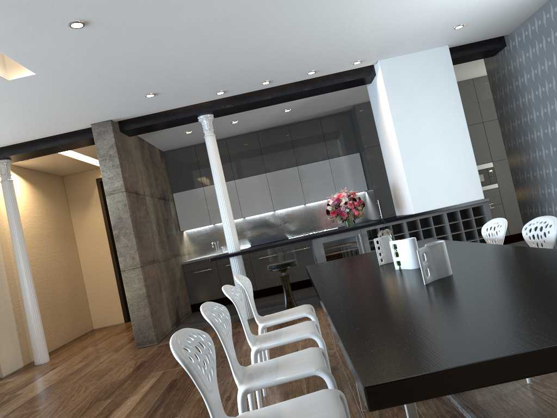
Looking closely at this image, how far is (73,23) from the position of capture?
3.68 meters

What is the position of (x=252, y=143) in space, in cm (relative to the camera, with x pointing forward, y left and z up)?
(901, 48, 122)

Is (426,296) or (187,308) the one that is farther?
(187,308)

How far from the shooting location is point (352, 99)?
26.8 ft

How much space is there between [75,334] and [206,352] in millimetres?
7581

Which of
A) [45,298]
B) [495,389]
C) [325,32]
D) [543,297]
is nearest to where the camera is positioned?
[543,297]

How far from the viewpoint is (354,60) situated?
20.0 ft

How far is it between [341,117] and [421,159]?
301cm

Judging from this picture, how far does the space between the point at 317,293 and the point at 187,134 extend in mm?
5852

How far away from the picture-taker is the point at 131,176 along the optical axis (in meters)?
6.70

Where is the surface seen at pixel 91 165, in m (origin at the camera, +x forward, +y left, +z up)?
(8.85, 3.44, 0.80)

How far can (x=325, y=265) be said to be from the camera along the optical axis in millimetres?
4112

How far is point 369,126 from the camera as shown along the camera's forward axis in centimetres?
856

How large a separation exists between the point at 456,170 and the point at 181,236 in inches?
200

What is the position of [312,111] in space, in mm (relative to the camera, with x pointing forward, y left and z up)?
(8451, -596, 1701)

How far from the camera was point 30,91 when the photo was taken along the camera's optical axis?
4820mm

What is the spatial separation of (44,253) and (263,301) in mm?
3713

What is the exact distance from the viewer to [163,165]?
8.80 meters

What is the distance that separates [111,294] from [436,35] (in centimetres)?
715

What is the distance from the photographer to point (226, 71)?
5485 mm

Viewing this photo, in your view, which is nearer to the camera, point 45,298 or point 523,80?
point 523,80

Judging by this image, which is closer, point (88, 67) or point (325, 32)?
point (88, 67)

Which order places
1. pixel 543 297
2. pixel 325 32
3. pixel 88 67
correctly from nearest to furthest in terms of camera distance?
pixel 543 297 → pixel 88 67 → pixel 325 32
